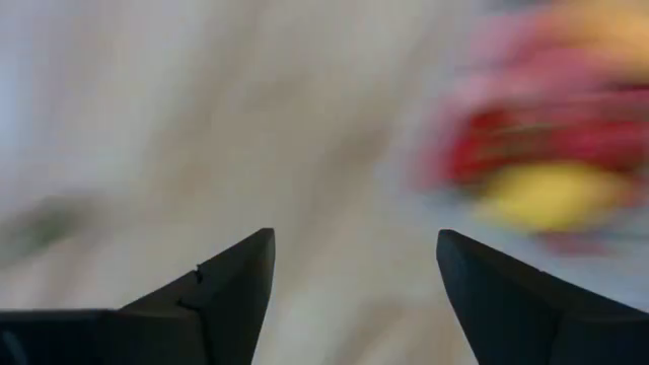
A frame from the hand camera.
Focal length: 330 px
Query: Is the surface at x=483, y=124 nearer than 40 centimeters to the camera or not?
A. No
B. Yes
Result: B
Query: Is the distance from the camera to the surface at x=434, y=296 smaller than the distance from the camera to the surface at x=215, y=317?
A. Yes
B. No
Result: B
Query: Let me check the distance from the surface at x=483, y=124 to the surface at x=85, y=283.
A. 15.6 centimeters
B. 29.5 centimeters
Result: B
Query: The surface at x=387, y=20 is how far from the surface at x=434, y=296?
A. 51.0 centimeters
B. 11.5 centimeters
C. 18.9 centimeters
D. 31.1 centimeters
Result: C
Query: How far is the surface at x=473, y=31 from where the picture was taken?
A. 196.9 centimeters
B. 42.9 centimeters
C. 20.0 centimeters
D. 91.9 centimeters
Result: C
